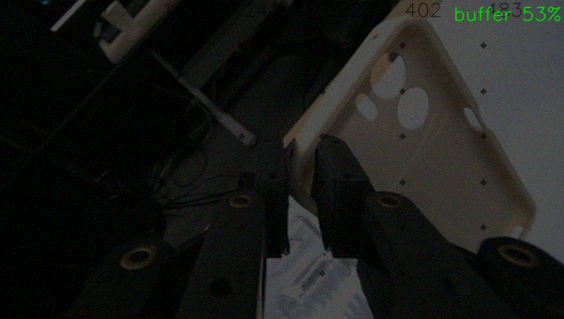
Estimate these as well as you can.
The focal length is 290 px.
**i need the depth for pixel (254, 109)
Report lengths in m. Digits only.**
1.63

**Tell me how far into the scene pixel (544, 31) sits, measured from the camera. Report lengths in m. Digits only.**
0.33

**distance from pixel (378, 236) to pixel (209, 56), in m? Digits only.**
1.62

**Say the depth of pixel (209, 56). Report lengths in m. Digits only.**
1.53

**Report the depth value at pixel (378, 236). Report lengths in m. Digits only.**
0.07

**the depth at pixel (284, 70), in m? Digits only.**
1.69

